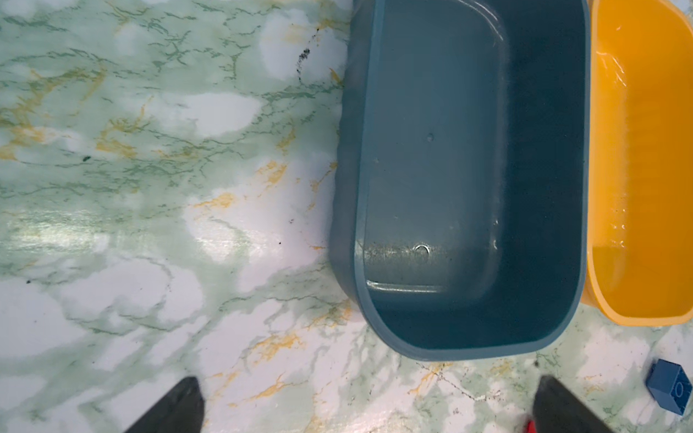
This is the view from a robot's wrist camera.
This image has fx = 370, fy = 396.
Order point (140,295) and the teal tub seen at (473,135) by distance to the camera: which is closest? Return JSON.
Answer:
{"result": "point (140,295)"}
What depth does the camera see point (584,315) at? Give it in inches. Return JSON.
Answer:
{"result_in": 13.1}
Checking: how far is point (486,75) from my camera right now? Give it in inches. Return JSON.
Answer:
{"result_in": 10.9}
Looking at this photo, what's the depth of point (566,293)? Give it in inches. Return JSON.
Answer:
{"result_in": 9.1}
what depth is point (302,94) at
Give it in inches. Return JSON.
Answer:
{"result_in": 8.8}
